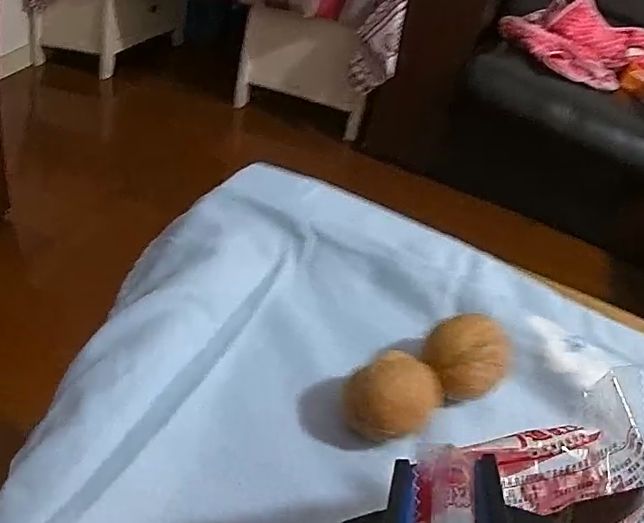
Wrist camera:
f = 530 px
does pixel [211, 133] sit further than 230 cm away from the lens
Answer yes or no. no
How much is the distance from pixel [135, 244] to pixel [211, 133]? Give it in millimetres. 487 mm or so.
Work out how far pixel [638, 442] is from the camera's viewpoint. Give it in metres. The depth is 0.123 m.
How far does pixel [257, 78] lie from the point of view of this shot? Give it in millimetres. Its depth is about 1489 mm.
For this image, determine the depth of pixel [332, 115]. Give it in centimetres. It's roughly 158.7 cm from the lens.
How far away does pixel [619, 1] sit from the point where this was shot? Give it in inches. Close to 51.7 in.
